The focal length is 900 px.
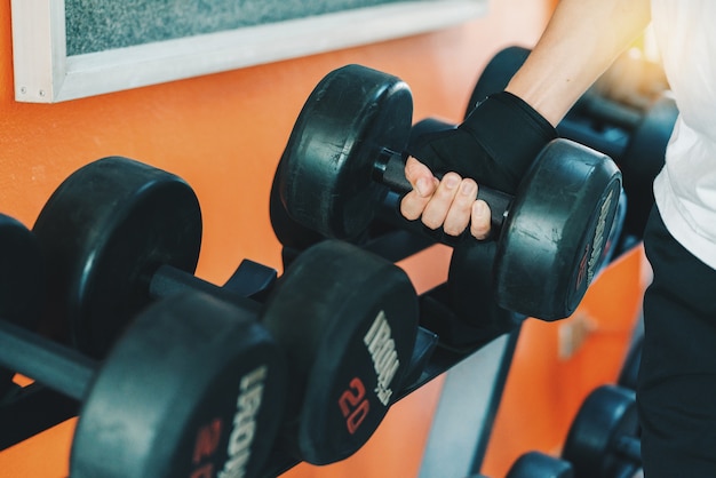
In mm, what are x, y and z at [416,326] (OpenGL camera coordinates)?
(48, -71, -729)

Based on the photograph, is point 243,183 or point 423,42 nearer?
point 243,183

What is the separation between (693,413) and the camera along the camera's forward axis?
880 mm

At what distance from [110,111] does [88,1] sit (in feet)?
0.42

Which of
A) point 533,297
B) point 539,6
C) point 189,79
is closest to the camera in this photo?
point 533,297

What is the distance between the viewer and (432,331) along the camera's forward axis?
911 mm

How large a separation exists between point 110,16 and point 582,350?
1456 millimetres

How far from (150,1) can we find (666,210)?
641 mm

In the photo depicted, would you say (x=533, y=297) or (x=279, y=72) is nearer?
(x=533, y=297)

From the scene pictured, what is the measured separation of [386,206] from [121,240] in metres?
0.37

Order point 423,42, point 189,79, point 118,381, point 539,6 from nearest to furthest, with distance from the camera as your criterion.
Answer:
1. point 118,381
2. point 189,79
3. point 423,42
4. point 539,6

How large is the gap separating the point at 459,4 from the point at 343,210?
87 cm

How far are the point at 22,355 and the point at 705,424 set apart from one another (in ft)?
2.08

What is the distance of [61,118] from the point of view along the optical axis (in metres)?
1.00

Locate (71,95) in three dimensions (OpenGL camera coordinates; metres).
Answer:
(-0.30, 0.15, -0.94)

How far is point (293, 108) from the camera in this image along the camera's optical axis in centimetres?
135

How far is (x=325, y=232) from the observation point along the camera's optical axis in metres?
0.88

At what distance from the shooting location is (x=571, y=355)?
6.82 feet

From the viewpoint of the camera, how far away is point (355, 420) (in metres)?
0.68

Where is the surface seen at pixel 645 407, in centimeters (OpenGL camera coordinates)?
(30, -17, -93)

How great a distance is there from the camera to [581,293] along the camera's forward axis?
2.70 ft

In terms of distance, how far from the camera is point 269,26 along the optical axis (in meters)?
1.25

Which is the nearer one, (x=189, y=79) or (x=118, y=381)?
(x=118, y=381)
